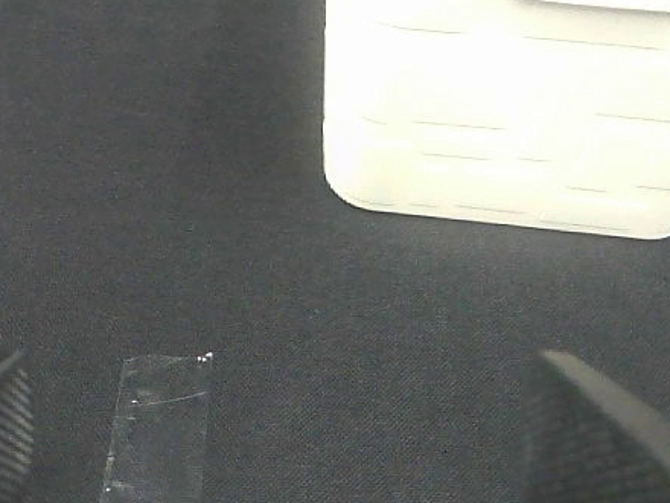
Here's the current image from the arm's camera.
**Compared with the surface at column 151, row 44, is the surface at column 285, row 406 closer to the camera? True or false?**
true

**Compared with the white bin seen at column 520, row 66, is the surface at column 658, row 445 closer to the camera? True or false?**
true

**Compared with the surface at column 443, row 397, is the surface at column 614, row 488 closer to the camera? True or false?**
true

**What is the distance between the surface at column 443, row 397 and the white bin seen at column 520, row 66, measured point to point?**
160 mm

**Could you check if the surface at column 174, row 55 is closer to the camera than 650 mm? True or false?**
true

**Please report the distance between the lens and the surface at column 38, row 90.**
482 mm

